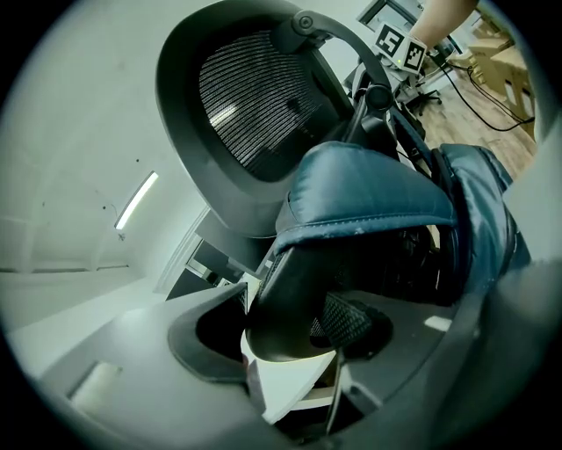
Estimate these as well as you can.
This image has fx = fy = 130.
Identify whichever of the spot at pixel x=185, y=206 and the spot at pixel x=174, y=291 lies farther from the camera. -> spot at pixel x=185, y=206
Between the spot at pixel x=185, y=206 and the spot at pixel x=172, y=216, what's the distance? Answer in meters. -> 0.39
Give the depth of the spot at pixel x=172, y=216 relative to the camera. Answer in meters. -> 2.46
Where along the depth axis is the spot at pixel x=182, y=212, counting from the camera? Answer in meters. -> 2.56
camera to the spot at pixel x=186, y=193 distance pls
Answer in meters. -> 2.58
